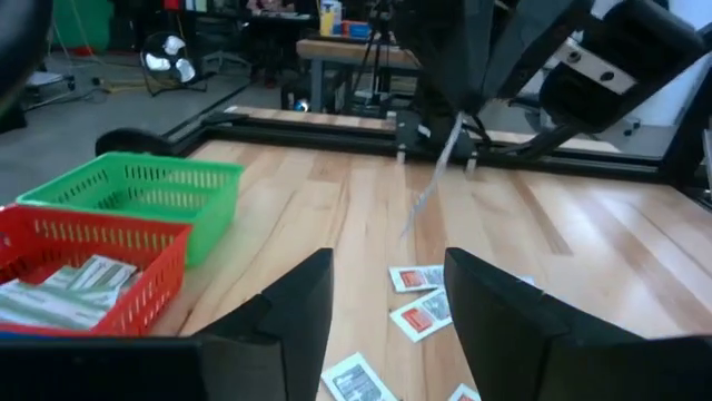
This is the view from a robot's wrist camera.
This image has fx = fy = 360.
### How much more remote from the camera is the point at column 368, row 127 than the point at column 565, row 241?
Roughly 9.2 inches

### How much more remote from the camera is the point at column 245, row 250 than the point at column 339, row 360?
Roughly 3.8 inches

### How much more remote from the camera is the point at column 692, row 219 than the point at column 599, row 103?
Roughly 10.5 inches

### Depth reading at the point at column 171, row 130?
Roughly 115.5 inches

### Not the pixel distance, the real one: how far is the point at column 565, row 241 from the point at column 692, row 219?
Roughly 8.1 inches

